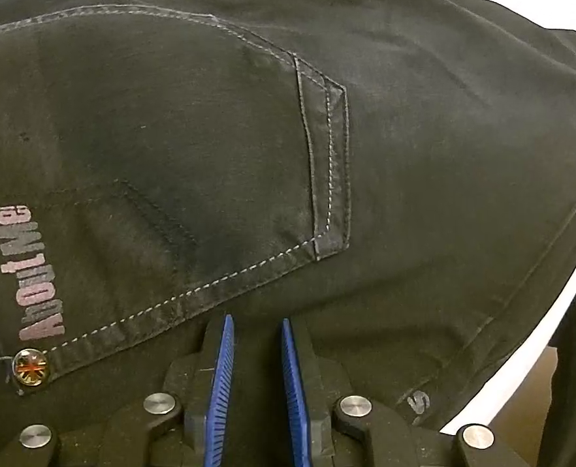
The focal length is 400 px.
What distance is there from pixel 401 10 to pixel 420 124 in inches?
3.42

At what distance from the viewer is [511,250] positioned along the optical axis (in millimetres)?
183

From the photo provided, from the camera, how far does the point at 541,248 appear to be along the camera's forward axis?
0.19 metres

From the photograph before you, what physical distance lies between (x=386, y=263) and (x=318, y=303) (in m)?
0.03

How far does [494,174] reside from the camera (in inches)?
7.61

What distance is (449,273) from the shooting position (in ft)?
0.54

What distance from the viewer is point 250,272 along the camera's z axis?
0.447 feet

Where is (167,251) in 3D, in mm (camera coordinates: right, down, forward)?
(-38, 6, 125)

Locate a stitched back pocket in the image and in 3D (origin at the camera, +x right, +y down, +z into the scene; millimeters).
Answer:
[150, 170], at (-44, -20, 126)

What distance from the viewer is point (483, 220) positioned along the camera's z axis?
0.596ft

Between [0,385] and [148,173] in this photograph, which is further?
[148,173]

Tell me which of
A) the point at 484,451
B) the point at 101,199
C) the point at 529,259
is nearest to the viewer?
the point at 484,451

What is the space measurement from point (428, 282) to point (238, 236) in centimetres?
8.0

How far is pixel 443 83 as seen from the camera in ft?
0.66

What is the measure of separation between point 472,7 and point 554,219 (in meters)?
0.17

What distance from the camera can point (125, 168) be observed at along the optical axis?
0.400 feet

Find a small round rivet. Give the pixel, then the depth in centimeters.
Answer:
(30, 366), 9.5 centimeters

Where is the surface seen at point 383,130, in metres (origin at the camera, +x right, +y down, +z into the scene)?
(0.043, -0.046, 0.176)

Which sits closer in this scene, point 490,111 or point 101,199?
point 101,199
